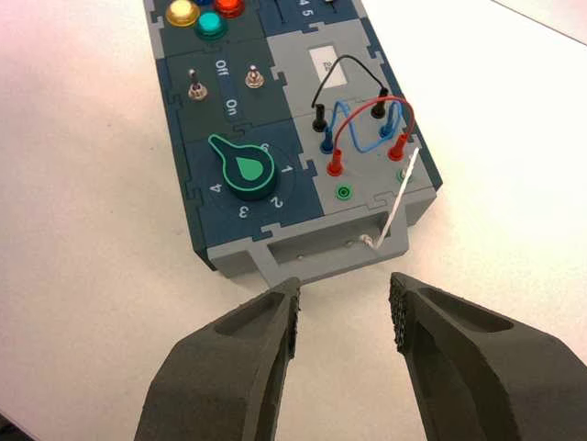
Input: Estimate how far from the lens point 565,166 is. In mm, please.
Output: Point 565,166 sits about 424 mm away.
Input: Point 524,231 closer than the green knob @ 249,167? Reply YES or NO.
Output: NO
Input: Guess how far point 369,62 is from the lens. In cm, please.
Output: Maybe 37.5 cm.
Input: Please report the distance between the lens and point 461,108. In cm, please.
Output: Around 45.4 cm.
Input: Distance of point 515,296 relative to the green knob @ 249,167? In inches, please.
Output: That's roughly 11.5 in.
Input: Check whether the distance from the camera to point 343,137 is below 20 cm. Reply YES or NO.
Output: NO
